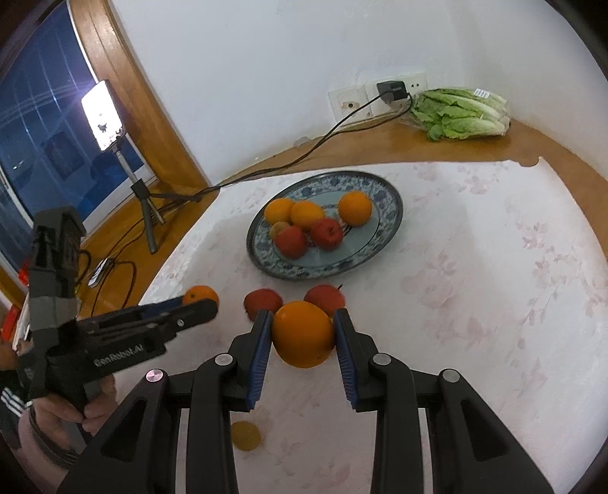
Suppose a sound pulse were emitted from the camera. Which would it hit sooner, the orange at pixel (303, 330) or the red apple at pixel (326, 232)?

the orange

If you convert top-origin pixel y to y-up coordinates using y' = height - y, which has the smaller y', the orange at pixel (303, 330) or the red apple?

the orange

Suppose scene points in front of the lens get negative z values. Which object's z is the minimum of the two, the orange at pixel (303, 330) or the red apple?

the red apple

